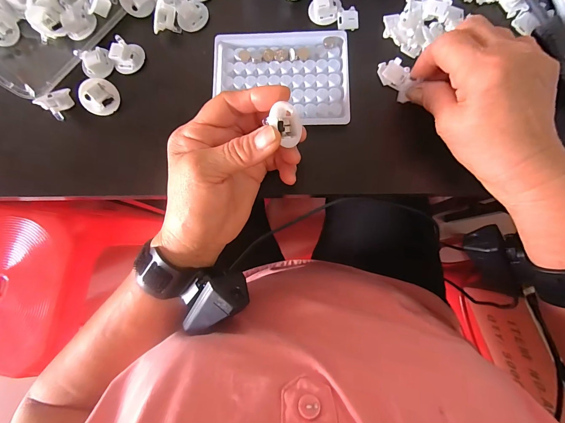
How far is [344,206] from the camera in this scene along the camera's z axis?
0.455m

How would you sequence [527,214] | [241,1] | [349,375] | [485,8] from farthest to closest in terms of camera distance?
[241,1] > [485,8] > [527,214] > [349,375]

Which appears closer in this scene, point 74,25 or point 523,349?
point 74,25

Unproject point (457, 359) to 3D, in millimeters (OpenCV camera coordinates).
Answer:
(118, 100, 195)

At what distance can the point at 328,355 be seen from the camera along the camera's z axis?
194mm

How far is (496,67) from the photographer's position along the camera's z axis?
0.181 meters

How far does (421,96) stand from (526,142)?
9.1 cm

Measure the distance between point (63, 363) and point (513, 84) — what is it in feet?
1.356

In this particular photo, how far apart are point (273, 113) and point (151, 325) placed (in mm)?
205

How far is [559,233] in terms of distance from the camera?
198 millimetres

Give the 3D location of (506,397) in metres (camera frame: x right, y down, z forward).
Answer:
(0.139, 0.116, 0.178)

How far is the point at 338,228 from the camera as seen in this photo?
18.41 inches

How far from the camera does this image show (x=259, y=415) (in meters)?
0.165

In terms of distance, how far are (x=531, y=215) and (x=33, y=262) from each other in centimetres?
73.5

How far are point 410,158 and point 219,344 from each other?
25.4cm

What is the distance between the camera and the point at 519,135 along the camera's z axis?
0.192 metres

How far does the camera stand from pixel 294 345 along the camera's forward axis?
204mm

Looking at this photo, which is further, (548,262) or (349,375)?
(548,262)

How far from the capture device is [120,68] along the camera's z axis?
0.981 feet

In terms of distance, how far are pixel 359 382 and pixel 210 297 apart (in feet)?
0.396

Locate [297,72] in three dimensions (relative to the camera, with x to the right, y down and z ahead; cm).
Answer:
(1.4, -13.7, 28.3)

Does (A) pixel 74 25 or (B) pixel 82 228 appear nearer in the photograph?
(A) pixel 74 25

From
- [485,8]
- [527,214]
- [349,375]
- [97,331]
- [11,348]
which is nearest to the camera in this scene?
[349,375]
